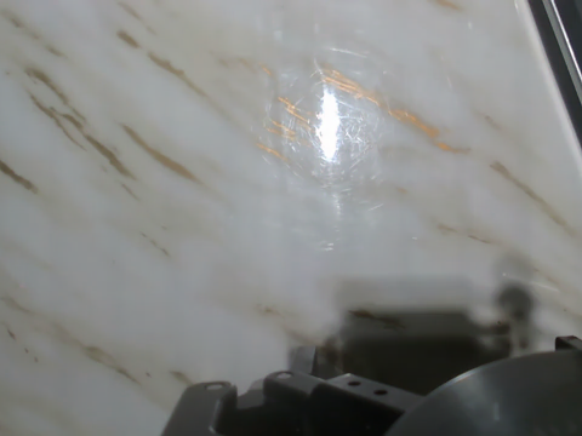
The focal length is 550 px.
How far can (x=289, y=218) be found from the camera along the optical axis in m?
0.430

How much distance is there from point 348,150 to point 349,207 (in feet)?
0.146

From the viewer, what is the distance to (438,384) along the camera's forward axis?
1.387ft

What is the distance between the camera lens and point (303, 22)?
0.426m

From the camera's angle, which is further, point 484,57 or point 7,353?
point 7,353

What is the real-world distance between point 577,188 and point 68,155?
0.396 metres

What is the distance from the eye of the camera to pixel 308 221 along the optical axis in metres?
0.429

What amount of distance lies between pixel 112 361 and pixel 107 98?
0.675 feet

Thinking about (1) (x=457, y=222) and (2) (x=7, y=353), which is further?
(2) (x=7, y=353)

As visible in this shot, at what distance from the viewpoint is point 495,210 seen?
415mm

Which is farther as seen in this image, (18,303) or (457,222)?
(18,303)

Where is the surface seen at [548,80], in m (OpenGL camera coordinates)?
(0.198, 0.106, -0.409)

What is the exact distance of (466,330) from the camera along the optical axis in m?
0.420

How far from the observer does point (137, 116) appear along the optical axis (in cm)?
44.0

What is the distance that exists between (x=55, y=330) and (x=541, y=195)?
394 mm

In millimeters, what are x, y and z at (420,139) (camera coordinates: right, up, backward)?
(100, 61, -419)

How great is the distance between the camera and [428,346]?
423mm

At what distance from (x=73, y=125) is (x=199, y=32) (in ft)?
0.400

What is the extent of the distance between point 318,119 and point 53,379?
0.956 feet

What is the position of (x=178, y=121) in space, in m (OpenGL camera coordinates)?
(-0.087, 0.075, -0.437)

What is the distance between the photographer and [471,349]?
42.0cm
